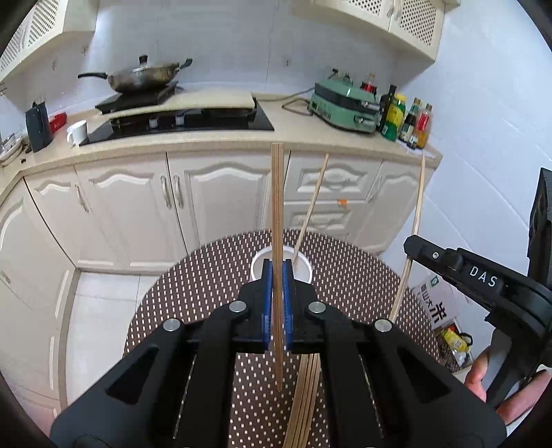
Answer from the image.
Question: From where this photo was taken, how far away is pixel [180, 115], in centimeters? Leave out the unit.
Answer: 62.2

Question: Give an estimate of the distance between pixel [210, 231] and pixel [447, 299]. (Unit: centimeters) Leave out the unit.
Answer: 107.8

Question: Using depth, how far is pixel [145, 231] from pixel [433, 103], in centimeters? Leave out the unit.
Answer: 154.6

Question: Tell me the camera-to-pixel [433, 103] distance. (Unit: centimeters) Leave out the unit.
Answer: 79.9

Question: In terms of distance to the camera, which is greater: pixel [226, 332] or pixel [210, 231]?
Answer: pixel [210, 231]

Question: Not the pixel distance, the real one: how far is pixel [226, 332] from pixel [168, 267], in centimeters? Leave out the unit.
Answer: 107.0

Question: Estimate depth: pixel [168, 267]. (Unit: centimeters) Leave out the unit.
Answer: 95.8

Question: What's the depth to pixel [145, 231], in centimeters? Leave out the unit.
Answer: 76.7

